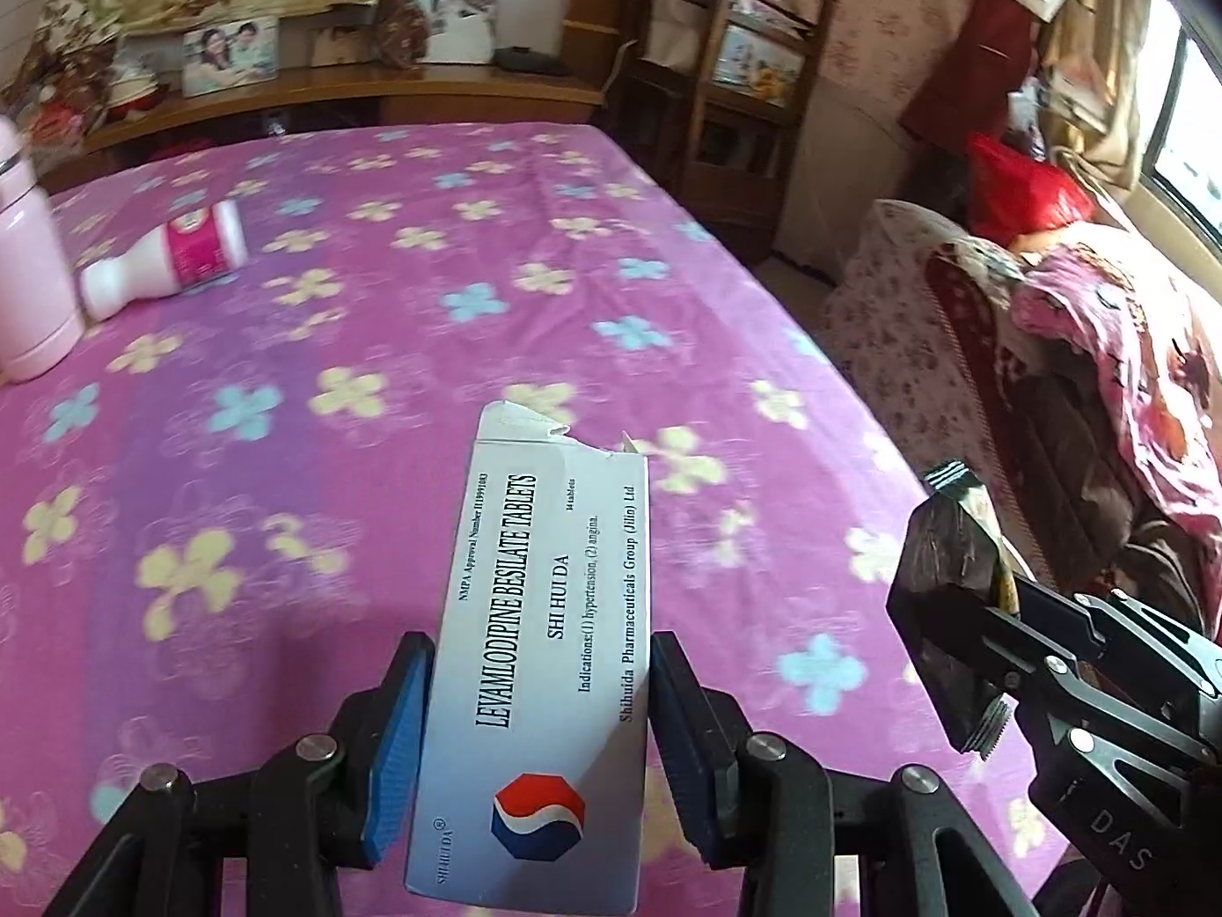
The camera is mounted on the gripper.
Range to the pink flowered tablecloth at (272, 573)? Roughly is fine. 7 in
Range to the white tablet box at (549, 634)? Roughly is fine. 4 in
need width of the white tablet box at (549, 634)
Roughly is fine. 2 in
